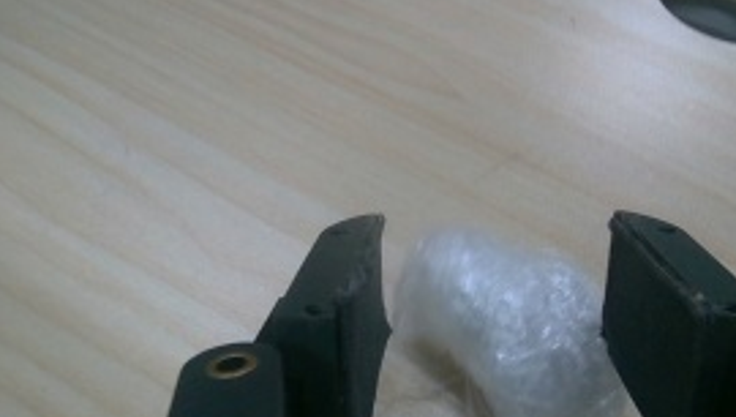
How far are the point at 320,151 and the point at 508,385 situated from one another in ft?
0.263

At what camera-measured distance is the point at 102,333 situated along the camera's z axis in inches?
5.30

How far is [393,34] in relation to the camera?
7.16 inches

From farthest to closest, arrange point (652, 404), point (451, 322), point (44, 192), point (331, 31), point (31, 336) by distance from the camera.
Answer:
point (331, 31)
point (44, 192)
point (31, 336)
point (451, 322)
point (652, 404)

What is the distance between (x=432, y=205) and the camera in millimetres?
147

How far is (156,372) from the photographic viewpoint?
0.423 feet

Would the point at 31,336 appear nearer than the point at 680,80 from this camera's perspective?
Yes

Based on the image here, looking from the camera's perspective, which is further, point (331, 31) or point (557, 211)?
point (331, 31)

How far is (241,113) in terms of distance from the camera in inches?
6.60

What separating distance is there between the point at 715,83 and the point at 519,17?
0.062 metres

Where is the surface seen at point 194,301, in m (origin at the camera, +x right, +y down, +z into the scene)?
(-0.038, 0.021, 0.137)

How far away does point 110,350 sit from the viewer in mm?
132

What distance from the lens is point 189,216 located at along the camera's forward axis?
150 mm

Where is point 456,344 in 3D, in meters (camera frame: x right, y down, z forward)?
(0.017, 0.026, 0.113)

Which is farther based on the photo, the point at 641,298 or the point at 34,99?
the point at 34,99

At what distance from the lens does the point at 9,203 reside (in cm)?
15.6

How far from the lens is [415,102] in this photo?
0.544 feet

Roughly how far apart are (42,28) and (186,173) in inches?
3.02

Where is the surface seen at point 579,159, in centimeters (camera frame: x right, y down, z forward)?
(5.6, -1.3, 15.1)

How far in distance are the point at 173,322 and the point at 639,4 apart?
0.167m

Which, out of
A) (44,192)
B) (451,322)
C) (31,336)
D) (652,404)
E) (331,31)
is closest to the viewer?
(652,404)

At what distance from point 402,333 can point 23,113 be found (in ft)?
0.398
